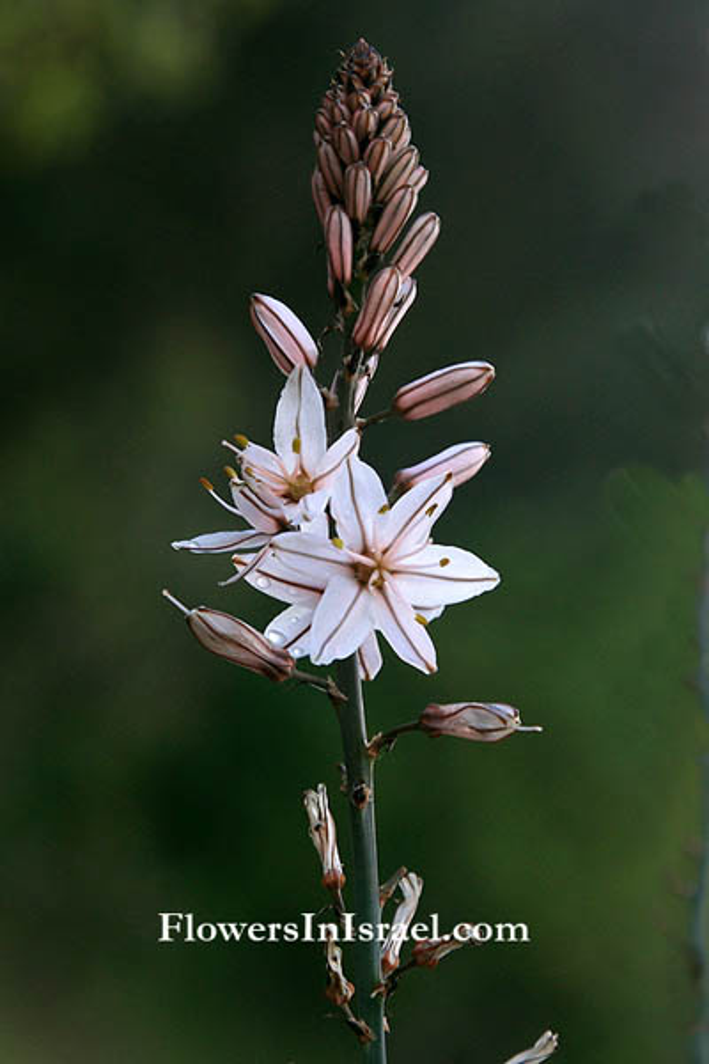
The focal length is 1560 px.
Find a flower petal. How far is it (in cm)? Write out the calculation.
Pixel: (444, 577)
Edge pixels: (394, 578), (498, 575)
Apparent size = √((498 - 394)² + (578 - 575)²) = 104 px
True size ≈ 1.6 cm
Depth = focal length × true size / apparent size = 1560 × 1.6 / 104 = 24.0 cm
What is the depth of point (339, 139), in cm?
25.2
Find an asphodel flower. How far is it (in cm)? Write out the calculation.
Pixel: (371, 573)
Edge pixels: (268, 628), (465, 550)
Apparent size = √((465 - 268)² + (628 - 550)²) = 212 px
True size ≈ 3.2 cm
Depth = focal length × true size / apparent size = 1560 × 3.2 / 212 = 23.5 cm
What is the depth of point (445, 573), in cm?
23.9
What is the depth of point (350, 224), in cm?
25.2
